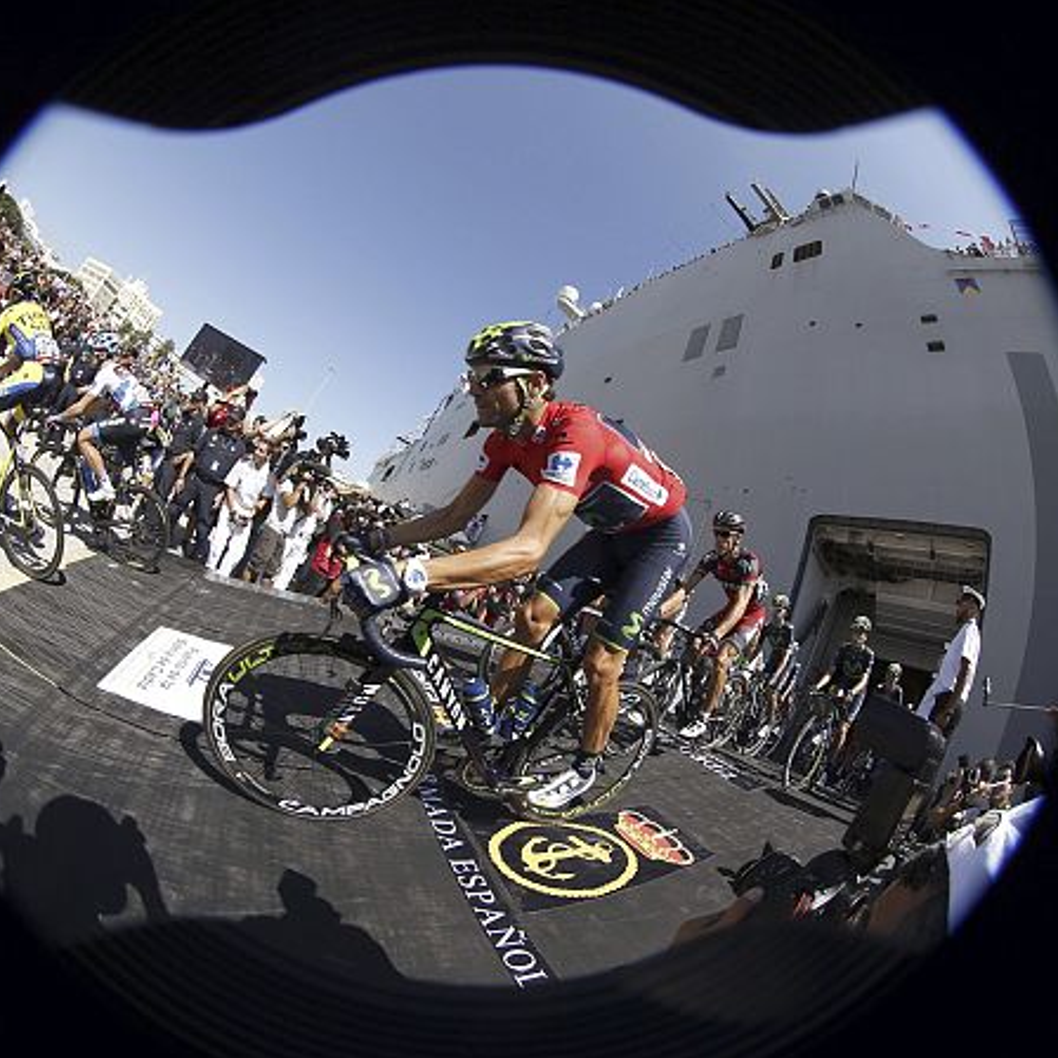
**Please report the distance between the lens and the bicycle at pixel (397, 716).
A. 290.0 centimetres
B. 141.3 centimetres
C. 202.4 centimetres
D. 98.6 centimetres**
C

